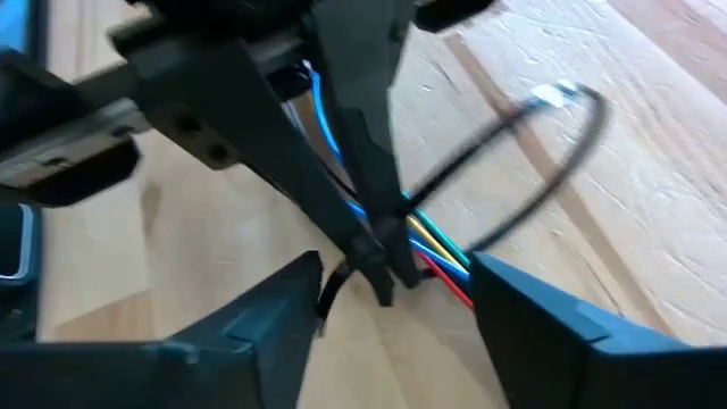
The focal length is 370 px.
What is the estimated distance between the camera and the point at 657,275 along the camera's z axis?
13.5 cm

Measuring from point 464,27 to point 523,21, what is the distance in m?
0.031

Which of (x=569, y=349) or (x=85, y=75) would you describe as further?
(x=85, y=75)

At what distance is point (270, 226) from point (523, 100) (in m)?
0.133

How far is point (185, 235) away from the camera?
0.172 m

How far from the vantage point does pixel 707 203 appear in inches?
5.64

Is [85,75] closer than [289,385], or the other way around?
[289,385]

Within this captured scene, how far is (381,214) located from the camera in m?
0.099

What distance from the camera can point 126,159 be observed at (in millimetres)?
130

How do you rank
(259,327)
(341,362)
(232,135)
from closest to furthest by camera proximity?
(259,327) < (232,135) < (341,362)

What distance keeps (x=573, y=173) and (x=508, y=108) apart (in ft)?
0.141

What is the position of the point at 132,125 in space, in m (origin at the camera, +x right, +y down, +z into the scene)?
(-0.068, -0.023, 0.107)

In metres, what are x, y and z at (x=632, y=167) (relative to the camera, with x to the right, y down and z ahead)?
(0.113, -0.016, 0.154)

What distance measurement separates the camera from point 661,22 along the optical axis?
184 mm

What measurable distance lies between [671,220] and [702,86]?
0.072 m

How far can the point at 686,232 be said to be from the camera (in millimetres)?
140

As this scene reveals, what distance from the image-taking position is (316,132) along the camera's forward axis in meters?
0.187

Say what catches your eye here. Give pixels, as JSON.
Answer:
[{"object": "cables", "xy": [437, 244]}]
